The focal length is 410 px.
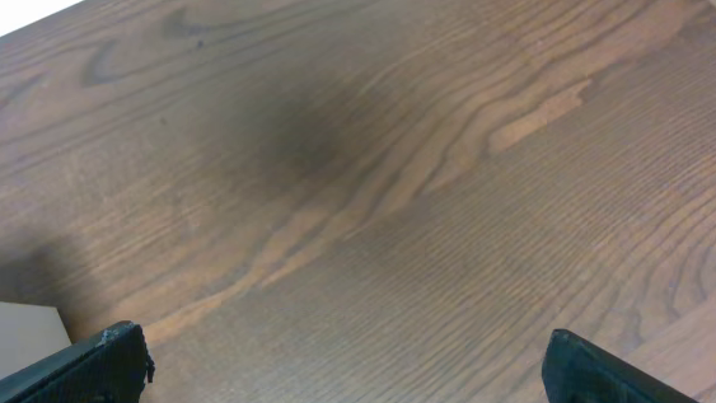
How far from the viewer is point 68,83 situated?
375 millimetres

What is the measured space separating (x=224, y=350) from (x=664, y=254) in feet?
1.16

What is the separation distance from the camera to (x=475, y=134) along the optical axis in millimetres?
367

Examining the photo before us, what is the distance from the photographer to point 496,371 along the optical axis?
304 millimetres

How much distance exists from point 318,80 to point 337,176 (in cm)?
9.7

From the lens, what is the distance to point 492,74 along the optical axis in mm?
388

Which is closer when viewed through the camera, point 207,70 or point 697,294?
point 697,294

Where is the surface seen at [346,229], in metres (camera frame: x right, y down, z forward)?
(-0.010, 0.023, 0.336)

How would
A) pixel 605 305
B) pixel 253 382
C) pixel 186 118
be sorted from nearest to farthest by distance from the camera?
pixel 253 382 → pixel 605 305 → pixel 186 118

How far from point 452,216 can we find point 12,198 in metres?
0.37

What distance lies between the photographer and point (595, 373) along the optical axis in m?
0.08

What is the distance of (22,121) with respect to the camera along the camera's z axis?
36.1 cm

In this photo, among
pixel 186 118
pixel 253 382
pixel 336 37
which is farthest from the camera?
pixel 336 37

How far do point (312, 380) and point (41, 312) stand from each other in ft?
0.67

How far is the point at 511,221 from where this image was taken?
1.121ft

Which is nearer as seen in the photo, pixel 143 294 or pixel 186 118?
pixel 143 294

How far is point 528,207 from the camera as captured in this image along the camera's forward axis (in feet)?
1.13

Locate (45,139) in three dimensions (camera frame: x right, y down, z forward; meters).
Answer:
(-0.281, -0.056, 0.356)

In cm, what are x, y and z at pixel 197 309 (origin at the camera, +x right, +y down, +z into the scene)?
(-12.4, 8.4, 31.3)

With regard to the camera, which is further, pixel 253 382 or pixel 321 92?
pixel 321 92

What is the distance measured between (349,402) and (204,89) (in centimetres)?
29.5

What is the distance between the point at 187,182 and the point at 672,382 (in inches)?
15.91

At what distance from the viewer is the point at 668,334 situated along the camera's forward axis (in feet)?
1.04
